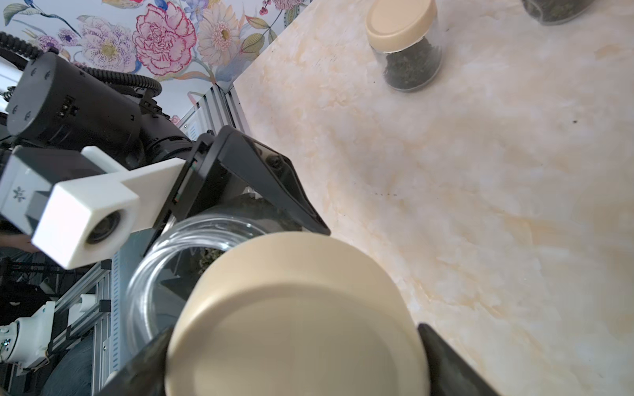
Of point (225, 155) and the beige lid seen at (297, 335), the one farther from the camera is point (225, 155).
